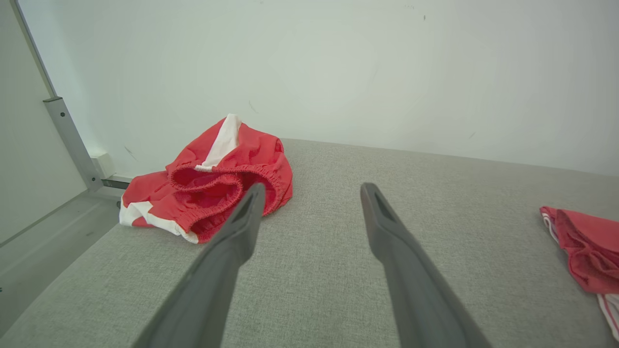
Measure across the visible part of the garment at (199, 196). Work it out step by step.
Real span ≈ 20.3 cm
Edge pixels: (156, 226), (281, 142)
Span in pixels = √((281 - 156)² + (226 - 142)²) = 151 px
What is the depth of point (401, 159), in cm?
41.4
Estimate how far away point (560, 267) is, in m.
0.22
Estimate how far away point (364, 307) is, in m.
0.19
